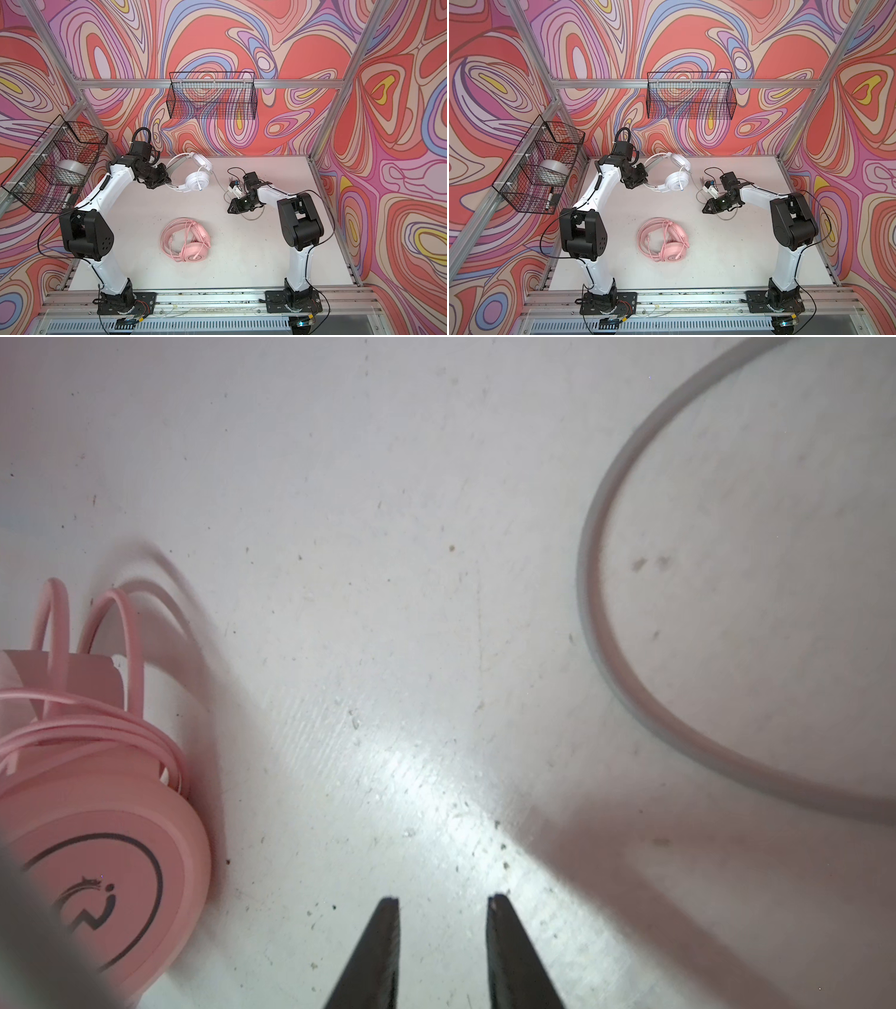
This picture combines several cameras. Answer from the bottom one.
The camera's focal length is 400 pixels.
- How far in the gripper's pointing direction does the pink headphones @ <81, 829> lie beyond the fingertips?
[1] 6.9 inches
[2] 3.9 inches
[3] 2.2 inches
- 3
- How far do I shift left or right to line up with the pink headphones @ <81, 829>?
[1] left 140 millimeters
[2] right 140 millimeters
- 1
